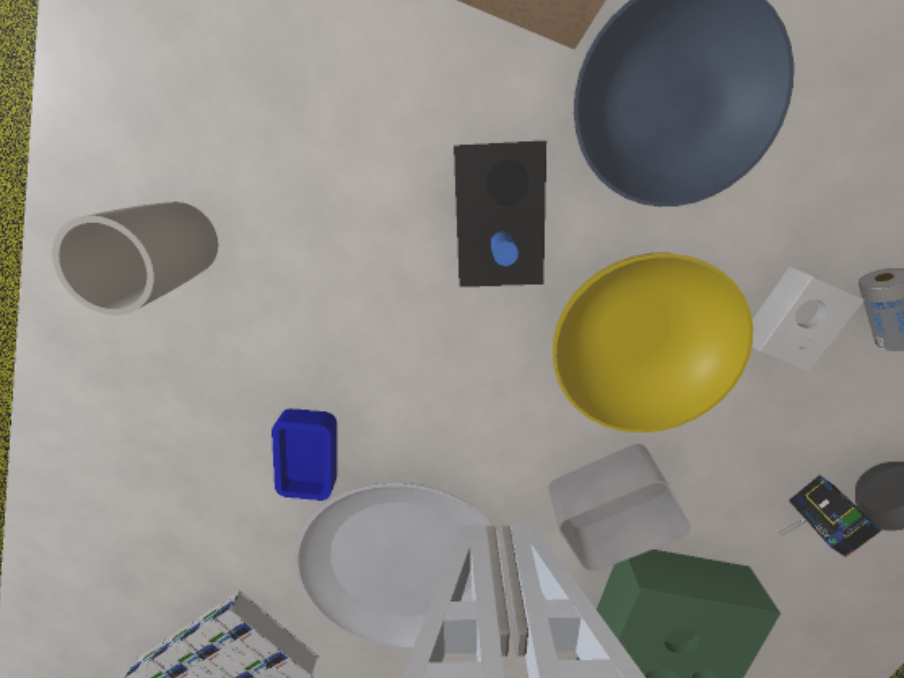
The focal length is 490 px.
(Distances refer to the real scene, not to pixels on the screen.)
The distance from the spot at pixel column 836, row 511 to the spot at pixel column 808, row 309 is 20 cm.
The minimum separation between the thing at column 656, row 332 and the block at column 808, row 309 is 2 cm.
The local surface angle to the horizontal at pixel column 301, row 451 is 0°.
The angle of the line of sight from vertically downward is 23°.
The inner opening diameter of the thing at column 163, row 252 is 6 cm.
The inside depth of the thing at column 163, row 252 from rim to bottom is 10 cm.
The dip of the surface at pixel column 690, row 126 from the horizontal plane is 1°.
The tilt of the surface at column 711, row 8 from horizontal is 51°.
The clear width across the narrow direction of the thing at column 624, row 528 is 7 cm.
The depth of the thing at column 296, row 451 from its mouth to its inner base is 2 cm.
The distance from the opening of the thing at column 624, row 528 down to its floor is 5 cm.
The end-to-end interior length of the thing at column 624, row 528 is 10 cm.
